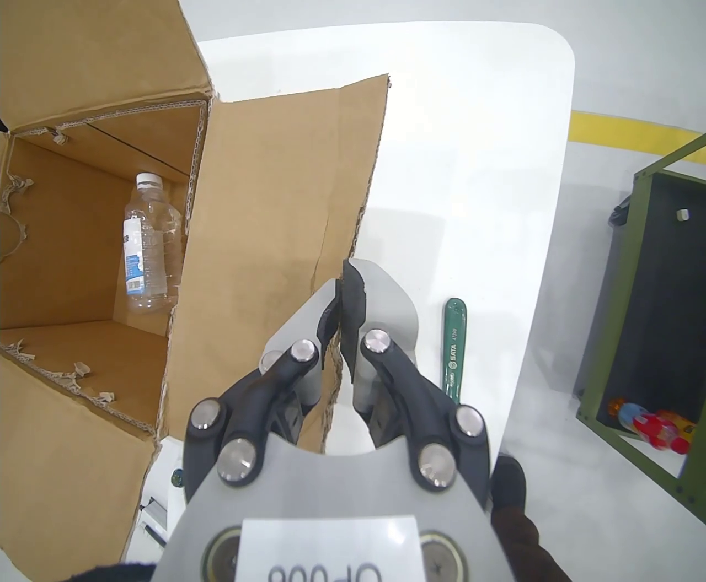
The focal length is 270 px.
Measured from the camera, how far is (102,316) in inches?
14.76

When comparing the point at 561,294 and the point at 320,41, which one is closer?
the point at 320,41

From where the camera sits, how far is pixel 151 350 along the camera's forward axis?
1.062 feet

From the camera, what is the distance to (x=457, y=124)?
0.273 m

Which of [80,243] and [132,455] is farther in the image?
[80,243]

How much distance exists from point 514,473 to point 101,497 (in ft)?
3.294

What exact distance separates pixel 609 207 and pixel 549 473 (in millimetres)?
829

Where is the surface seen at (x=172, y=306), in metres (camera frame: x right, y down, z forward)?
(-0.243, 0.037, 0.369)

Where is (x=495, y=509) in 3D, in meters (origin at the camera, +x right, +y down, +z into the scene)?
(0.470, 0.715, 0.763)

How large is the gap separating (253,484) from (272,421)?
0.061 ft

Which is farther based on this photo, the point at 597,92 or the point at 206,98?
the point at 597,92

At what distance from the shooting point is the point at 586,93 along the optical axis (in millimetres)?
758

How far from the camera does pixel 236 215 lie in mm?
173

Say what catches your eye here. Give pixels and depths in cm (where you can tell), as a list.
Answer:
- green-handled wrench (454, 340): 26.4 cm
- bottle (144, 248): 34.9 cm
- green cart (651, 332)

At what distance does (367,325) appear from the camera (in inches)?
3.76

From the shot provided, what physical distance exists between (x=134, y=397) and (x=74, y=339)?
158 mm

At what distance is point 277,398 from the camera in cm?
7.6

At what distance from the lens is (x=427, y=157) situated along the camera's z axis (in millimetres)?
281
